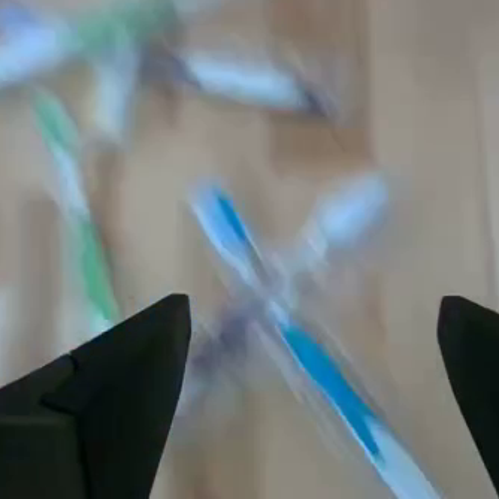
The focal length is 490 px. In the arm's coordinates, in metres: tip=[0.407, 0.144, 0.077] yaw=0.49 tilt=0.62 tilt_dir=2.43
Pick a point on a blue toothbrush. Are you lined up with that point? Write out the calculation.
Blue toothbrush: pixel (292, 335)
Spot straight below the gripper: (350, 325)
Gap right in the picture ~ -0.023 m
Gap up in the picture ~ -0.005 m
Picture right, in the arm's axes = (cos(yaw), sin(yaw)) = (cos(0.49), sin(0.49)) = (0.882, 0.471)
Picture up, in the arm's axes = (-sin(yaw), cos(yaw)) = (-0.471, 0.882)
Move = gap right * picture right + gap up * picture up = -0.023 * (0.882, 0.471) + (-0.005) * (-0.471, 0.882) = (-0.018, -0.015) m
New position = tip + move = (0.407, 0.144) + (-0.018, -0.015) = (0.389, 0.129) m
Distance to move = sqrt((-0.018)**2 + (-0.015)**2) = 0.023 m
Lined up (within 0.02 m)? 0.023 >= 0.02, so no
